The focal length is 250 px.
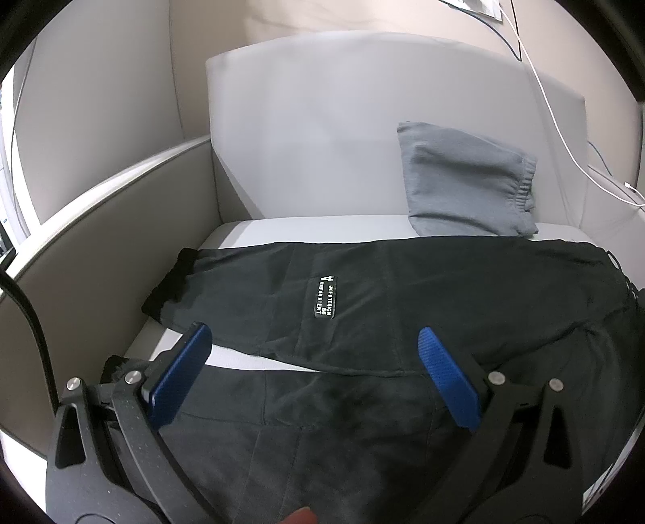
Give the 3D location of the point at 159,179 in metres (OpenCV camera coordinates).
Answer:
(-0.279, -0.141, 0.357)

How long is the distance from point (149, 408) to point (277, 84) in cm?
55.4

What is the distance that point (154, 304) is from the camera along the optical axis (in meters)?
0.33

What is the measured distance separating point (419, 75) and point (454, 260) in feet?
1.19

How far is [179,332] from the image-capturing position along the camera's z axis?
30.6 cm

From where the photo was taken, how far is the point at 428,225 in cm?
44.1

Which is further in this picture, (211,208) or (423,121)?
(211,208)

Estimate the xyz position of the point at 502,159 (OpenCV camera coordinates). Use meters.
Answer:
(0.371, -0.202, 0.370)

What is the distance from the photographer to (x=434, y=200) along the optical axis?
42.2 cm

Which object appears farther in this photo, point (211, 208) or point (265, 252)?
point (211, 208)

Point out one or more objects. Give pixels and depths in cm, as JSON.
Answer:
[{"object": "white-lettered label", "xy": [326, 296], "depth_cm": 32.5}]

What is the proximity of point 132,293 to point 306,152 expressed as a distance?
44.0cm

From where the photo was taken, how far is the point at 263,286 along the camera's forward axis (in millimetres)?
351

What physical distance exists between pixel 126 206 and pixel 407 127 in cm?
52.1

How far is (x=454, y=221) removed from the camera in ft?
1.36

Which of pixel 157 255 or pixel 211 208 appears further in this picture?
pixel 211 208

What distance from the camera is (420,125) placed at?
410 millimetres

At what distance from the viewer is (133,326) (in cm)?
31.2
